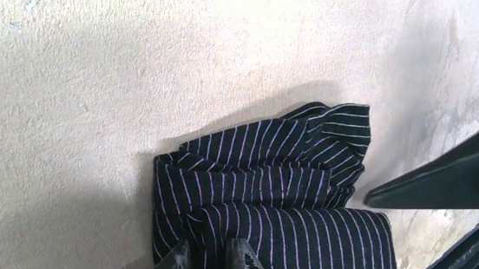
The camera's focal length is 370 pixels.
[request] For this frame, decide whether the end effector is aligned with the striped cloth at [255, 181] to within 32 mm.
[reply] yep
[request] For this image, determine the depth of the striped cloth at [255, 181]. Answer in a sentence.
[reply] In this image, the depth of the striped cloth at [255, 181] is roughly 161 mm.
